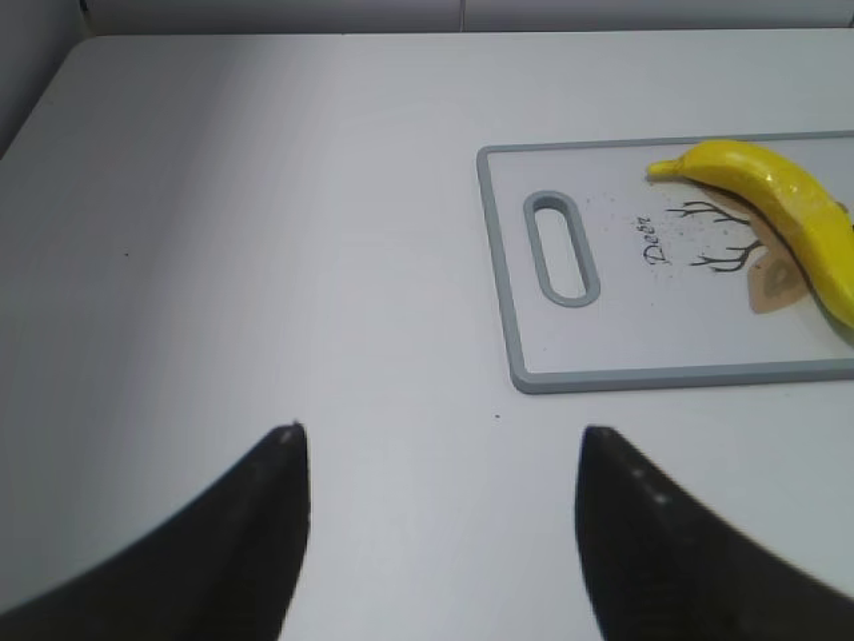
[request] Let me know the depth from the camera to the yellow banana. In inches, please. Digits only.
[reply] 16.7
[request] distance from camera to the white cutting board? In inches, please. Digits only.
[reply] 16.5
